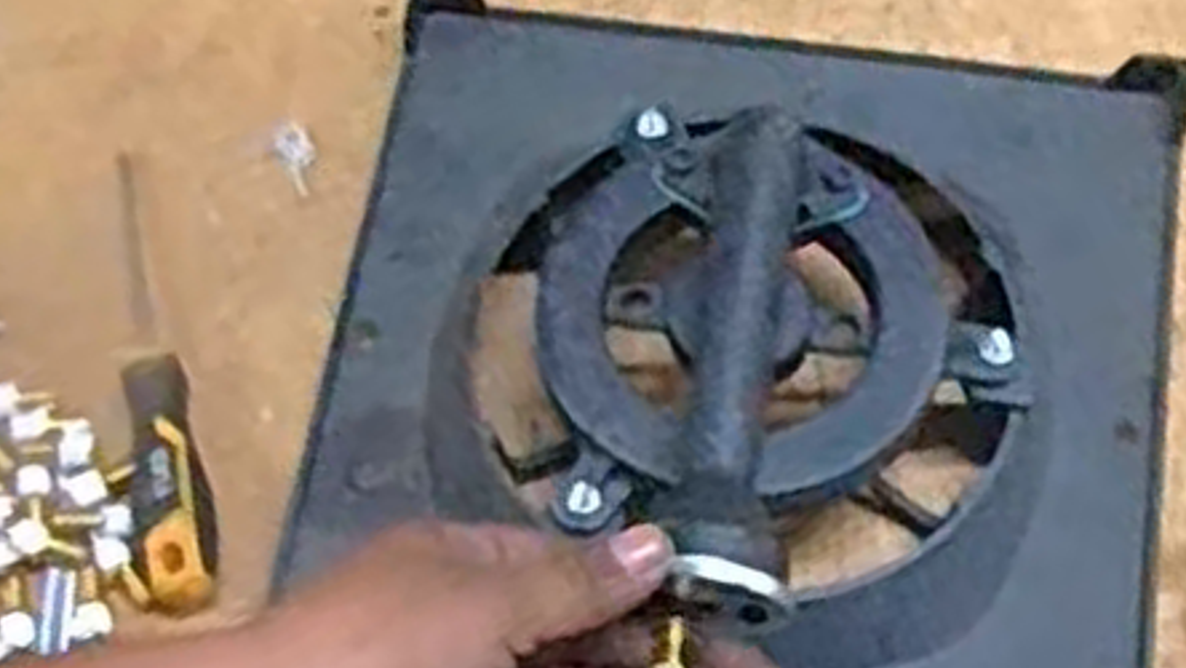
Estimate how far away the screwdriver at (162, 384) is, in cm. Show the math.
Edges: (123, 151), (181, 616)
Real span across the line of sight ≈ 17.2 cm
Span in the image = √((181 − 123)² + (616 − 151)²) = 469 px
Focal length ≈ 1800 px
Distance = focal length × real span / span in the image = 1800 × 17.2 / 469 = 66.0 cm
